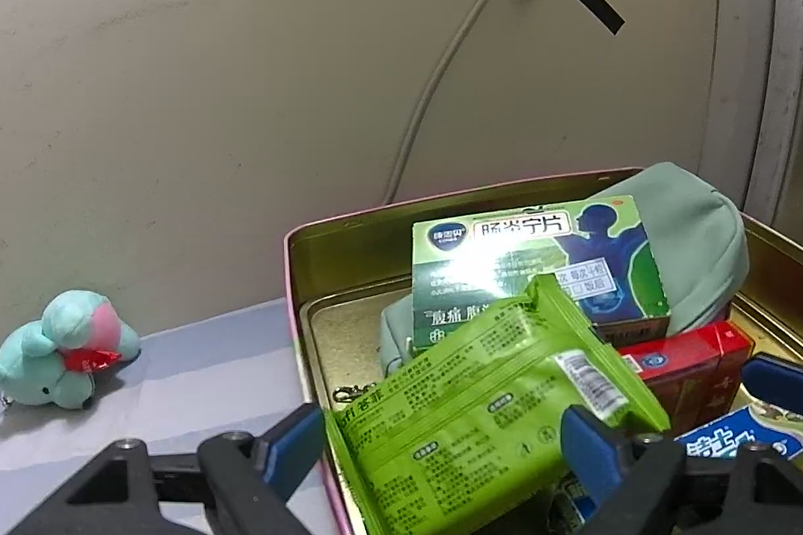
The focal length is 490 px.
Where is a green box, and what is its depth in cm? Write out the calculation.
Pixel: (472, 259)
Opposite edges: (412, 277), (657, 269)
Span in the image = √((657 − 412)² + (277 − 269)²) = 245 px
True span ≈ 12.3 cm
Distance = focal length × true span / span in the image = 490 × 12.3 / 245 = 24.6 cm
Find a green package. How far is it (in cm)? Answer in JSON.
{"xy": [451, 440], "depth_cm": 18.0}
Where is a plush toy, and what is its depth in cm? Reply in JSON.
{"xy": [49, 361], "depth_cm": 24.0}
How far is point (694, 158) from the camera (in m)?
0.498
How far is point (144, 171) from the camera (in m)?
0.281
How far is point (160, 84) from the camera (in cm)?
25.8
